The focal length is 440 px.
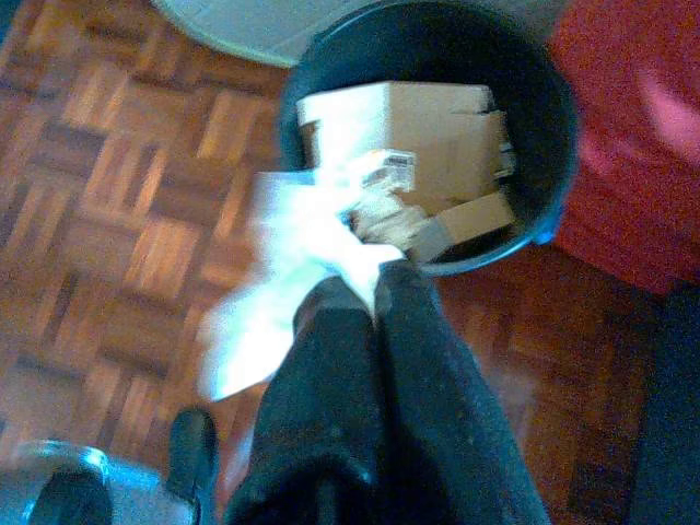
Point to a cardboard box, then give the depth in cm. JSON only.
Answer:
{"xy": [406, 130], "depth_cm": 55.8}

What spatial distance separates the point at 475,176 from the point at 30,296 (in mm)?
735

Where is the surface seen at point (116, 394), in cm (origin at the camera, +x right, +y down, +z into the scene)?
(-36.6, 21.4, 69.3)

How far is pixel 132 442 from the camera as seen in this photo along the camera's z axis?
67.7 cm

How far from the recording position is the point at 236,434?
670 millimetres

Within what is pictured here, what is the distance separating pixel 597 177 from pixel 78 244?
0.789 meters

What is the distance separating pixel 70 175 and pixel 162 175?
0.170 m

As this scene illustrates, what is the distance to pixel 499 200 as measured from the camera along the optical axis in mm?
495

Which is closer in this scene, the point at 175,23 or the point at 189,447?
the point at 189,447

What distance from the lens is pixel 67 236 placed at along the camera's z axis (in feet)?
2.478

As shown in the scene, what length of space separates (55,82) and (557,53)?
34.00 inches

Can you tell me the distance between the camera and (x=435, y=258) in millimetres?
512

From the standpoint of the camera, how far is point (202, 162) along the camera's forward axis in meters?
0.765

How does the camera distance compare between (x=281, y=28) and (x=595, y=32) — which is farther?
(x=281, y=28)

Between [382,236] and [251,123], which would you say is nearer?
[382,236]

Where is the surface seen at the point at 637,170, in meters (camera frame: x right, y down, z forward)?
(0.302, -0.093, 0.457)

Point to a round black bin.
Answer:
[546, 121]

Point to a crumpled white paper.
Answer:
[295,273]

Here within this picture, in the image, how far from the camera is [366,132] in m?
0.559

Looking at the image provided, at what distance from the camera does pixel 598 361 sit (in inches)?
26.06
